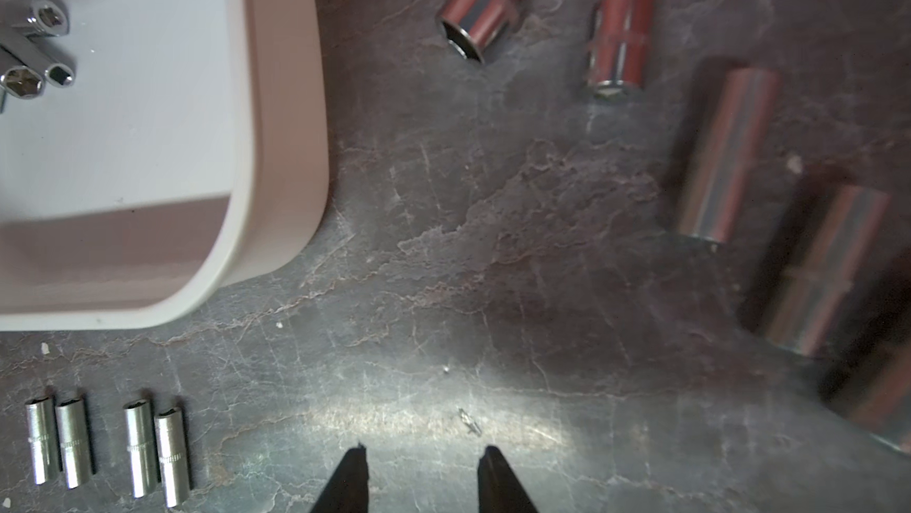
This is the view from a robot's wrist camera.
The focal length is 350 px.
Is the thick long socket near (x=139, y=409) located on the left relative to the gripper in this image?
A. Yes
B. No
A
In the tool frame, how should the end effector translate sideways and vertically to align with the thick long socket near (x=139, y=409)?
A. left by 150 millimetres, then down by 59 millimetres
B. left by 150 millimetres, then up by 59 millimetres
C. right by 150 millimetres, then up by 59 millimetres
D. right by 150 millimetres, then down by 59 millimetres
A
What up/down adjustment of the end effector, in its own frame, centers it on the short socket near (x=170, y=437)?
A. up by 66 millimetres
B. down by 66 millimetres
B
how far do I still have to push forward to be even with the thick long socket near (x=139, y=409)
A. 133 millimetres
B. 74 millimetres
B
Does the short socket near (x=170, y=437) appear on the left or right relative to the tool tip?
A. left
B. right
A
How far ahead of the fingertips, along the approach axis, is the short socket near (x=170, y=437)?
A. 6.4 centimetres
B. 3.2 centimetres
A
